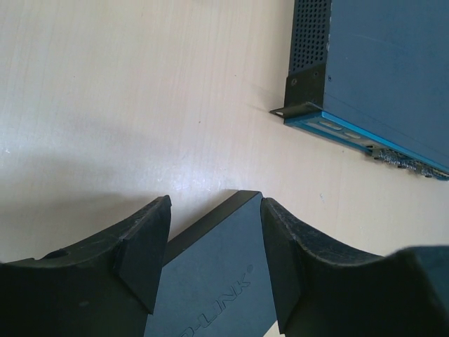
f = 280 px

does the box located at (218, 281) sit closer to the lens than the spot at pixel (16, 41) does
no

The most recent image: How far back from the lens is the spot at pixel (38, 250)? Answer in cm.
14.4

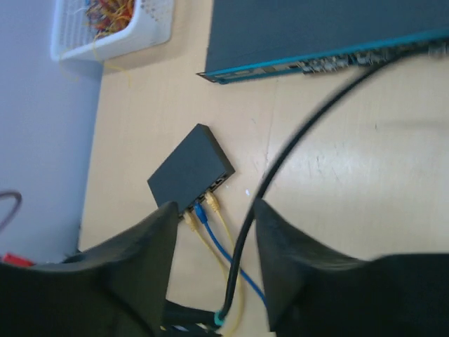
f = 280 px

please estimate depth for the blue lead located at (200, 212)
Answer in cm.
44.1

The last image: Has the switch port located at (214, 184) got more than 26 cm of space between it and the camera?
yes

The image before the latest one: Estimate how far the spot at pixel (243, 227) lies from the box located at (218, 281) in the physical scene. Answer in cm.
3.9

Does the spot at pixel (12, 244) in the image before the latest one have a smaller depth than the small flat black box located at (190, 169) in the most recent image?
yes

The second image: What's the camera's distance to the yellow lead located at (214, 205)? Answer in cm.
43.0

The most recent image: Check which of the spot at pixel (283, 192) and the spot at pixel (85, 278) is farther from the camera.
spot at pixel (283, 192)

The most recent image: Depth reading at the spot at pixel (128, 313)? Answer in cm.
7.4

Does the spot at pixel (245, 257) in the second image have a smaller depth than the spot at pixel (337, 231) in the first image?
no

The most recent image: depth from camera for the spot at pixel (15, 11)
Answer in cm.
59.9

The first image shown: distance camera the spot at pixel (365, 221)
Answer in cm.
34.1

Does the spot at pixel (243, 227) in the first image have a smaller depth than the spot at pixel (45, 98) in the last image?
yes

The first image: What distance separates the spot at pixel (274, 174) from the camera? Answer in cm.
24.8

